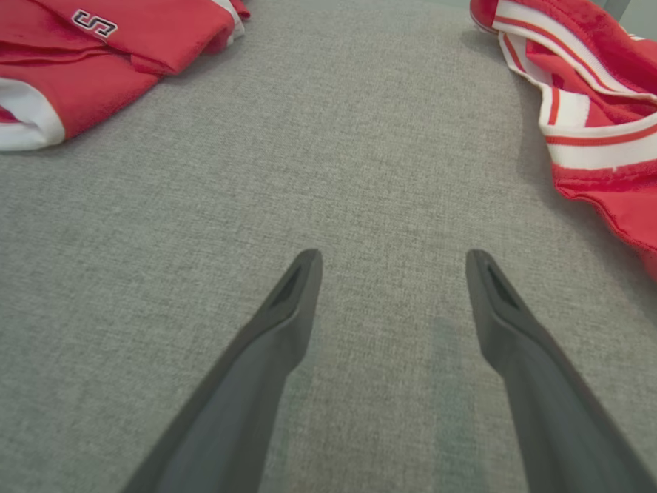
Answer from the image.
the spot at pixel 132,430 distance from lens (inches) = 4
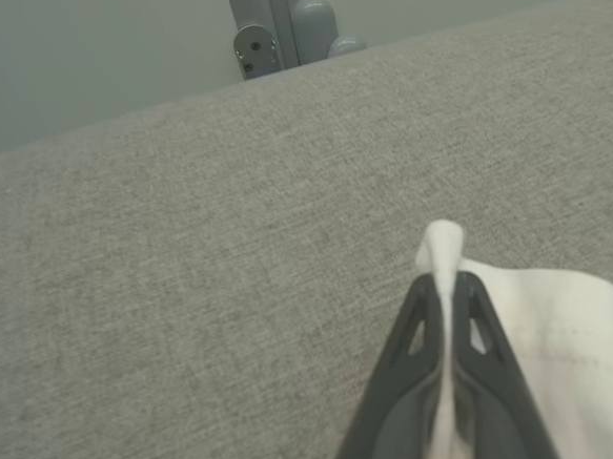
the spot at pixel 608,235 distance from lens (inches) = 4
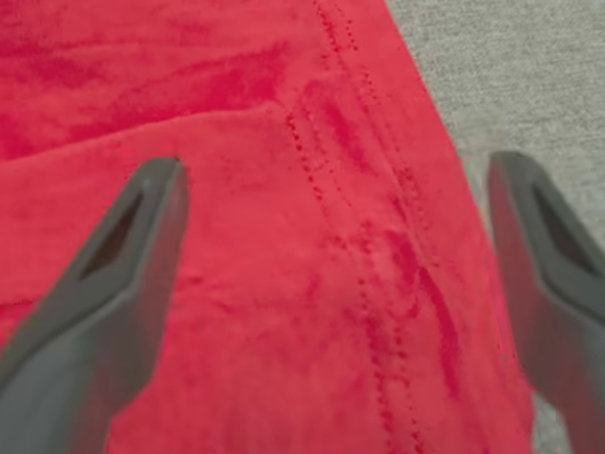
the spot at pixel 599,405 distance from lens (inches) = 3
